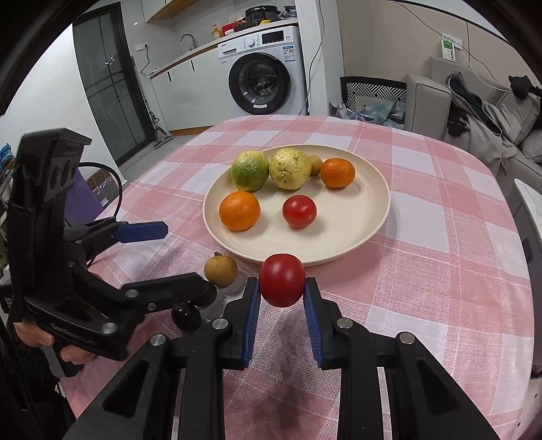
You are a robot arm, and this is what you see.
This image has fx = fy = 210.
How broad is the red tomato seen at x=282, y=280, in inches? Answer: 1.0 in
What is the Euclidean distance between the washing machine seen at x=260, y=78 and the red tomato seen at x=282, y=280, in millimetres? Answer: 1677 mm
